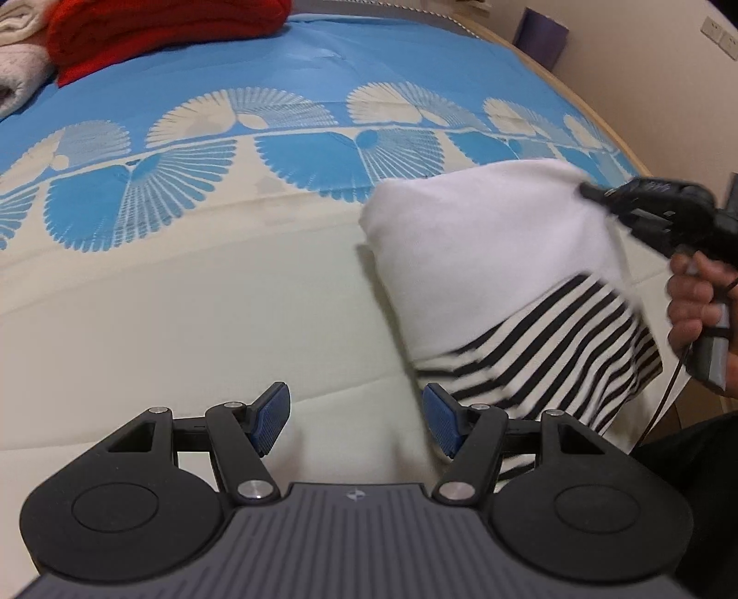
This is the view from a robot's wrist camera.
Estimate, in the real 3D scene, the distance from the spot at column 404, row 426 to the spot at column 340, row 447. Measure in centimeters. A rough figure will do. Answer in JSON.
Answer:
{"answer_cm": 5}
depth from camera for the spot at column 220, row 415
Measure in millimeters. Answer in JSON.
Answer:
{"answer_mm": 90}
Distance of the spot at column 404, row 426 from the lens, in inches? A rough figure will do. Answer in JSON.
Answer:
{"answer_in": 10}
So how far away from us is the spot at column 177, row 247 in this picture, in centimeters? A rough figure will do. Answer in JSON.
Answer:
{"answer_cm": 29}
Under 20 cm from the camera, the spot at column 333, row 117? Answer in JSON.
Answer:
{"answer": false}
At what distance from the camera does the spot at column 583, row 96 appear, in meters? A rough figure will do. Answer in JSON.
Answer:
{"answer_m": 0.98}
